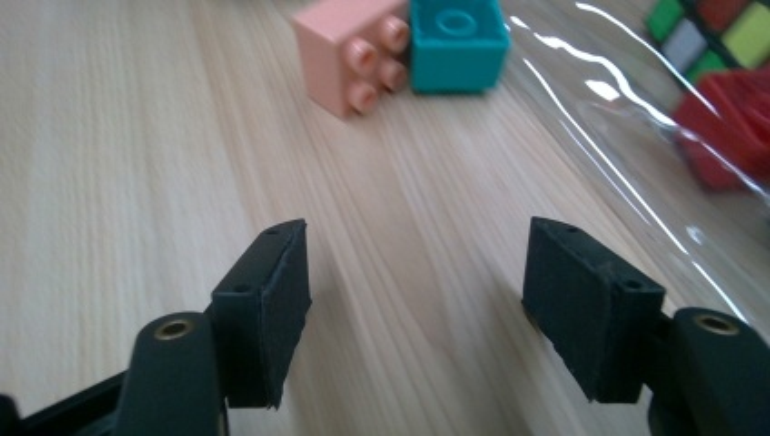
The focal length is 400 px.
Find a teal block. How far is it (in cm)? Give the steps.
Position in the image: (460, 40)
Edges: (413, 46), (509, 46)
Size in the image = 509 - 413 = 96 px
True size ~ 3.2 cm
Distance from the camera = focal length * true size / size in the image = 400 * 3.2 / 96 = 13.3 cm
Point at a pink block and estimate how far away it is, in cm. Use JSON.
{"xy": [351, 31], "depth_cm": 11.7}
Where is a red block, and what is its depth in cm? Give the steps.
Position in the image: (730, 129)
Edges: (721, 73), (721, 188)
Size in the image = 188 - 73 = 115 px
True size ~ 3.5 cm
Distance from the camera = focal length * true size / size in the image = 400 * 3.5 / 115 = 12.2 cm
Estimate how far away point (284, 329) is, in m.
0.07
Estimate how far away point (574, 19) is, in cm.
17.4
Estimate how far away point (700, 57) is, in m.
0.14
